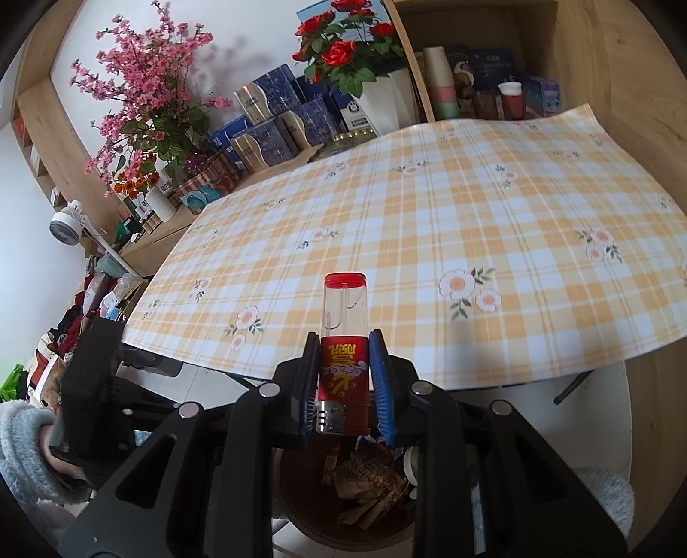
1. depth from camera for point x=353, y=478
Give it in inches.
13.4 in
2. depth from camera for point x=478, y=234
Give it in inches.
11.4 in
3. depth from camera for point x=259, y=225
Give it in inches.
20.4 in
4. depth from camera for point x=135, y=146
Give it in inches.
30.9 in
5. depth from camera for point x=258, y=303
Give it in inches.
13.9 in
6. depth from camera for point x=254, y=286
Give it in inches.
15.1 in
